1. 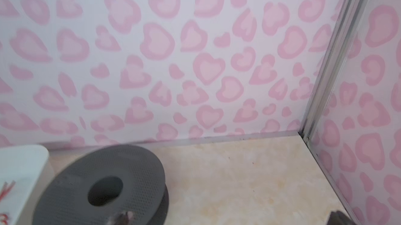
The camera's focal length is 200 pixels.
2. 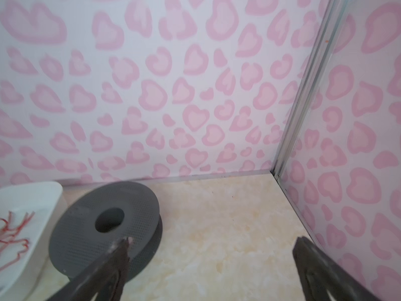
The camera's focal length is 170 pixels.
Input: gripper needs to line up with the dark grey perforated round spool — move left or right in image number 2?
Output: left
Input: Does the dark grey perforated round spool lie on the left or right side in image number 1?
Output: left
